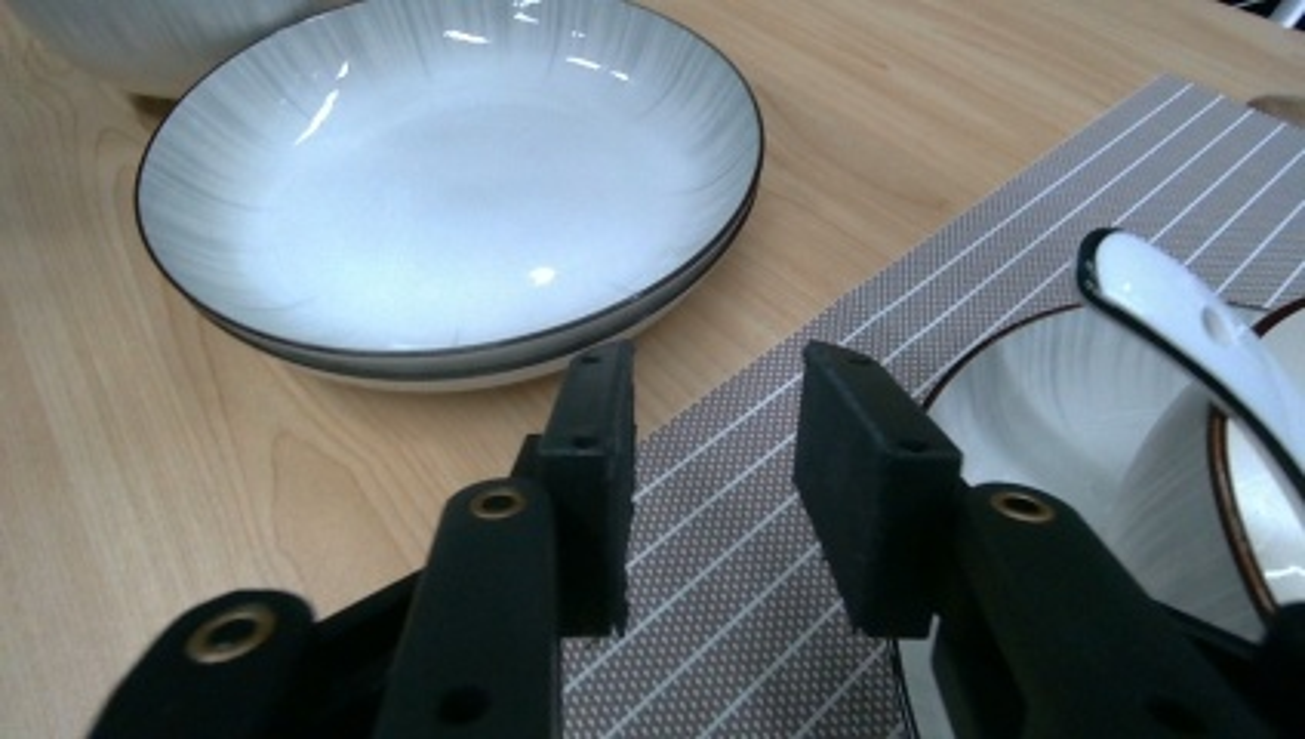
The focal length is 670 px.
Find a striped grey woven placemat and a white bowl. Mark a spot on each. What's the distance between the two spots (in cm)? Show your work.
Striped grey woven placemat: pixel (740, 660), depth ~ 14.8 cm
White bowl: pixel (447, 189), depth ~ 22.8 cm
Offset in the image plane ~ 15.4 cm
Depth offset = 22.8 - 14.8 = 8.0 cm
Distance = sqrt(offset in the image plane**2 + depth offset**2) = sqrt(15.4**2 + 8.0**2) = 17.4 cm
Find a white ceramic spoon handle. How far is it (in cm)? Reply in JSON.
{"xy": [1134, 284], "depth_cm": 9.5}
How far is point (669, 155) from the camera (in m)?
0.229
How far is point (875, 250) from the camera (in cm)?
22.8
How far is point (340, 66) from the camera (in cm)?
24.1
